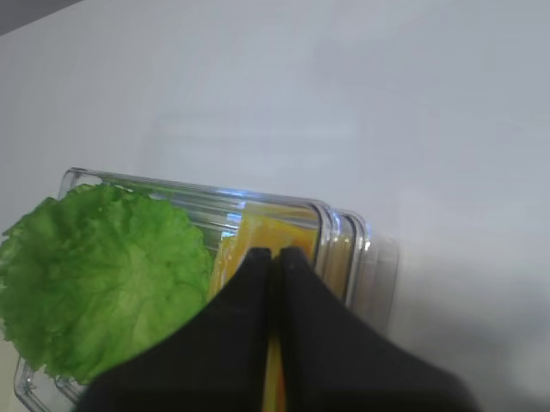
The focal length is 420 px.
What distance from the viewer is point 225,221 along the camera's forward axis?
22.9cm

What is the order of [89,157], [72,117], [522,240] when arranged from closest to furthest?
[522,240] < [89,157] < [72,117]

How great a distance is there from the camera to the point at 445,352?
0.570 feet

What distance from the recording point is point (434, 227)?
0.187m

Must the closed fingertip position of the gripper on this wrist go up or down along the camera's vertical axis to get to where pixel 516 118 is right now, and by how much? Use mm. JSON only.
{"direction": "up", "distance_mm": 56}

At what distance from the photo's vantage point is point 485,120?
0.182m

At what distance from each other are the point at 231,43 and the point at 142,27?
13.0cm

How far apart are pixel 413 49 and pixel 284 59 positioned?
8.5cm

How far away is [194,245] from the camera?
235mm

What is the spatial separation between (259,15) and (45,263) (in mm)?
207

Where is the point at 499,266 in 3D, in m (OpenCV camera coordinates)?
(0.088, 0.029, 0.168)

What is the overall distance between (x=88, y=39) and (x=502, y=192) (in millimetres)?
434

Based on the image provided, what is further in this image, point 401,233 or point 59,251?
point 59,251

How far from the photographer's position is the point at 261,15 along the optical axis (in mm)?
286

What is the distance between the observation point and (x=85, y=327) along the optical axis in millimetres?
255

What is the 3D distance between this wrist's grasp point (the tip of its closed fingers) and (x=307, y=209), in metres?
0.030

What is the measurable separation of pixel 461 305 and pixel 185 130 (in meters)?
0.222

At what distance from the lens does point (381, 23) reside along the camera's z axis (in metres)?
0.225

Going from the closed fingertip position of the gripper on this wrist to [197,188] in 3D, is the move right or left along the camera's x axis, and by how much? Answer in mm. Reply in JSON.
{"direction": "left", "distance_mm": 51}

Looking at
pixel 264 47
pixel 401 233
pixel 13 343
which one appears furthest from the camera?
pixel 264 47

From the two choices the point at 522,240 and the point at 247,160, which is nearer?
the point at 522,240

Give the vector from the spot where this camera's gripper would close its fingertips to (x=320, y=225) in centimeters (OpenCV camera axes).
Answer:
(1.5, -1.4, 1.5)

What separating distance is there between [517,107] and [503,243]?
0.186 ft

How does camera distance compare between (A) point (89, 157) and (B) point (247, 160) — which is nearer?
(B) point (247, 160)

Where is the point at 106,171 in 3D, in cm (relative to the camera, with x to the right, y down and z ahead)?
(-15.2, -1.9, 37.4)

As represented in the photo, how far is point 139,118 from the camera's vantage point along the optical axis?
1.170 feet

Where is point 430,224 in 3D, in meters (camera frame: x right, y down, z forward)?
(0.068, 0.014, 0.188)
